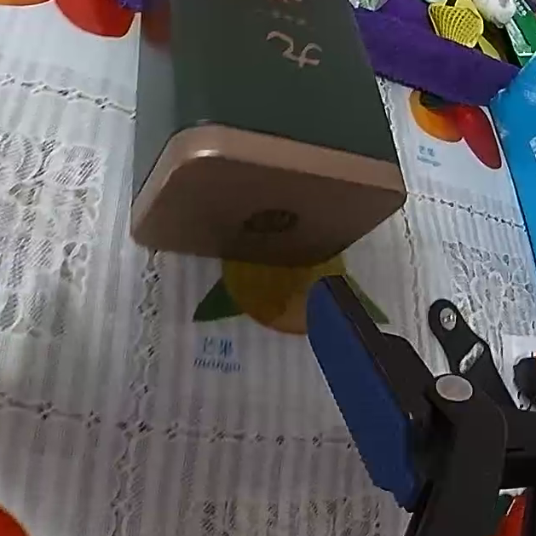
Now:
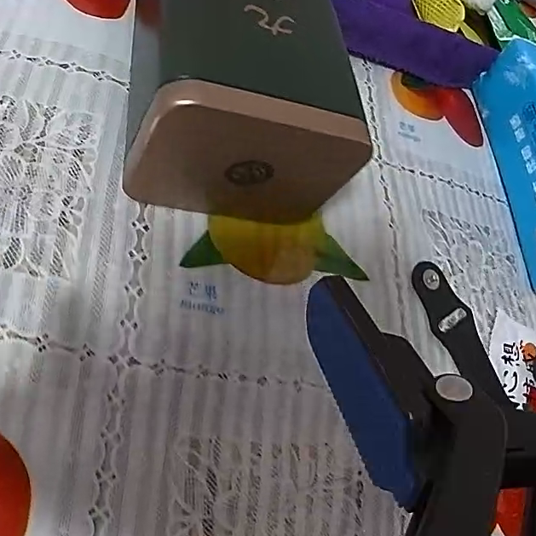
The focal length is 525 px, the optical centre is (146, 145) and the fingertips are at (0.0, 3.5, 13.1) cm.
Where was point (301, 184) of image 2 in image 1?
[326, 231]
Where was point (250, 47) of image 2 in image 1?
[274, 81]
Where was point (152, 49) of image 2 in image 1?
[165, 80]
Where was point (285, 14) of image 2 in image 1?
[312, 42]
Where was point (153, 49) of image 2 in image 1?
[166, 80]
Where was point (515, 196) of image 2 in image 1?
[533, 221]
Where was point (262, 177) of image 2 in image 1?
[284, 226]
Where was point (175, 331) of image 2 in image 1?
[188, 392]
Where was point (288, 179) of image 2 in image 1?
[312, 226]
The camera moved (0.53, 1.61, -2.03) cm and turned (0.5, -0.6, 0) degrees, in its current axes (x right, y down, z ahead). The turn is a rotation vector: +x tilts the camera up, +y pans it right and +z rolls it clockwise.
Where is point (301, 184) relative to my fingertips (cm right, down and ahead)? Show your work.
Match in image 1: (326, 231)
Lens distortion: small
Corrected for the turn = (326, 231) rotated by (-0.5, 0.6, 0) degrees = (332, 236)
Disparity in y = 236 − 184 = 52 px
Pixels from centre = 236 − 145 = 91 px
Depth = (focal length × move down − pixels from centre × move ahead) / disparity = (525 × 1.61 − 91 × (-2.03)) / 52 = (845.25 − (-184.73)) / 52 = 1029.98 / 52 = 19.8 cm
Right of the camera ≈ 6.0 cm
Down from the camera ≈ 1.5 cm
Offset = (right, down, depth) − fingertips = (6.0, 1.5, 19.8) − (0.0, 3.5, 13.1) = (6.0, -2.0, 6.7) cm
Between the fingers? no
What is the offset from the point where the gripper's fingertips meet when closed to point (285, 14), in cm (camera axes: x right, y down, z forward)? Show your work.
Match in image 1: (312, 42)
Lens distortion: small
Corrected for the turn = (312, 42) rotated by (-0.5, 0.6, 0) degrees = (318, 46)
Disparity in x = 318 − 285 = 33 px
Pixels from centre = 318 − 146 = 172 px
Depth = (focal length × move right − pixels from centre × move ahead) / disparity = (525 × 0.53 − 172 × (-2.03)) / 33 = (278.25 − (-349.16)) / 33 = 627.41 / 33 = 19.0 cm
Right of the camera ≈ 5.3 cm
Down from the camera ≈ -5.0 cm
Offset = (right, down, depth) − fingertips = (5.3, -5.0, 19.0) − (0.0, 3.5, 13.1) = (5.3, -8.5, 5.9) cm
Between the fingers? no
